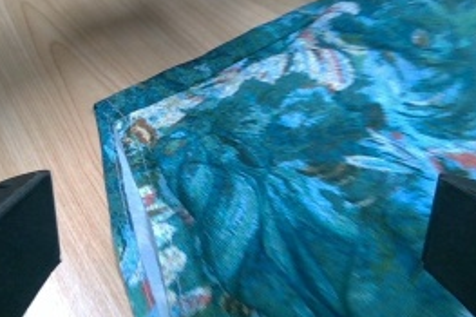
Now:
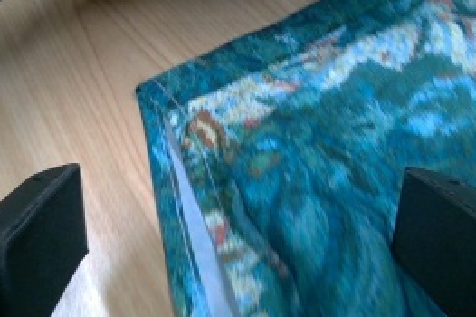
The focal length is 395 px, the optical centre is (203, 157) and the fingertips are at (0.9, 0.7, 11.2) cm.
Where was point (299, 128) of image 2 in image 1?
[202, 124]
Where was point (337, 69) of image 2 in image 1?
[231, 85]
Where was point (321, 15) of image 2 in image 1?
[229, 51]
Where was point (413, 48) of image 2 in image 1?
[283, 68]
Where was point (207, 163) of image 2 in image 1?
[142, 154]
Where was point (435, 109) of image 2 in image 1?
[298, 109]
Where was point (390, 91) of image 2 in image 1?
[266, 98]
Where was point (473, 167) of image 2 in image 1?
[323, 146]
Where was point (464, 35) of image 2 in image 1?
[317, 59]
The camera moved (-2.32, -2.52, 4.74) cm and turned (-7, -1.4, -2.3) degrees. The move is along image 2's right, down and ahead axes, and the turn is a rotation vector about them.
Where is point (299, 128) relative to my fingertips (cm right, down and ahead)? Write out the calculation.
Match in image 1: (202, 124)
Lens distortion: small
Corrected for the turn = (202, 124) rotated by (7, 1.4, 2.3) degrees = (214, 75)
Shift in x = 214 - 299 = -85 px
Pixels from centre = 214 - 203 = 11 px
Depth = (focal length * move right - pixels from centre * move ahead) / shift = (395 * (-2.32) - 11 * 4.74) / (-85) = (-916.4 - 52.14) / (-85) = -968.54 / (-85) = 11.4 cm
Right of the camera = (x - centre x) * depth / focal length = (299 - 203) * 11.4 / 395 = 2.8 cm
Down from the camera = (y - centre y) * depth / focal length = (128 - 157) * 11.4 / 395 = -0.8 cm
From the fingertips = (right, down, depth) - fingertips = (2.8, -0.8, 11.4) - (0.9, 0.7, 11.2) = (1.9, -1.5, 0.2) cm
Is that point where the fingertips would close? maybe
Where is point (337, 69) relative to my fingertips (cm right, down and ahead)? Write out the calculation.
Match in image 1: (231, 85)
Lens distortion: small
Corrected for the turn = (231, 85) rotated by (7, 1.4, 2.3) degrees = (246, 35)
Shift in x = 246 - 337 = -91 px
Pixels from centre = 246 - 203 = 43 px
Depth = (focal length * move right - pixels from centre * move ahead) / shift = (395 * (-2.32) - 43 * 4.74) / (-91) = (-916.4 - 203.82) / (-91) = -1120.22 / (-91) = 12.3 cm
Right of the camera = (x - centre x) * depth / focal length = (337 - 203) * 12.3 / 395 = 4.2 cm
Down from the camera = (y - centre y) * depth / focal length = (69 - 157) * 12.3 / 395 = -2.7 cm
From the fingertips = (right, down, depth) - fingertips = (4.2, -2.7, 12.3) - (0.9, 0.7, 11.2) = (3.3, -3.4, 1.1) cm
Is that point where the fingertips would close? no
